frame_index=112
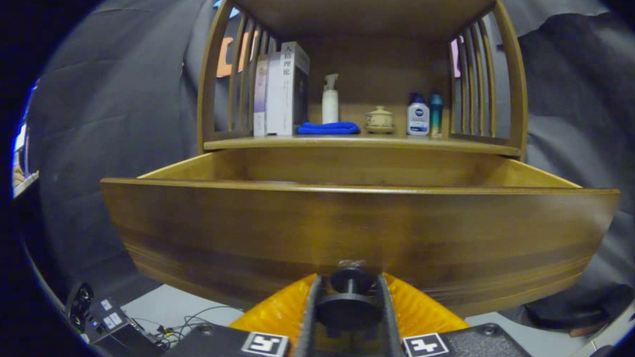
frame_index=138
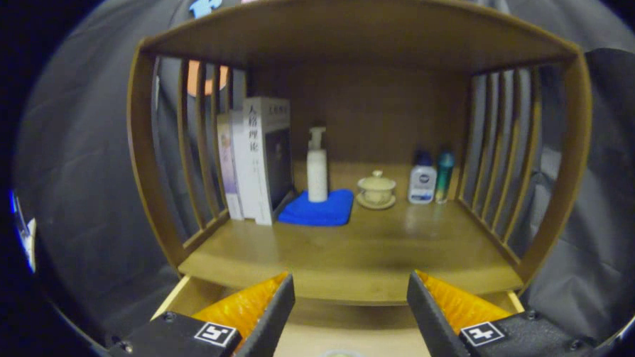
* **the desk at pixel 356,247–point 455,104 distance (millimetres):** 428
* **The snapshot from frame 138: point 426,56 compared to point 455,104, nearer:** point 426,56
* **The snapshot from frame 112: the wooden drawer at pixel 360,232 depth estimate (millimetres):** 129
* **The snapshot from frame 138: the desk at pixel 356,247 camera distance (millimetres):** 360
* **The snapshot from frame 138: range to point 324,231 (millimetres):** 415
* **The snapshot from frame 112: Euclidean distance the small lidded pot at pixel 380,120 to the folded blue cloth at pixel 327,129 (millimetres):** 147
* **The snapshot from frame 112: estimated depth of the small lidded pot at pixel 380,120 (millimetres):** 562
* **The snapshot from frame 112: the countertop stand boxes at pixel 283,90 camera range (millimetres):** 506
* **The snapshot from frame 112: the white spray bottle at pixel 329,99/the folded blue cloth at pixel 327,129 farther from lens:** white spray bottle
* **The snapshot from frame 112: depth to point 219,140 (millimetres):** 396
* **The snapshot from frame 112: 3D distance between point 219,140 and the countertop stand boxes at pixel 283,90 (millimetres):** 213
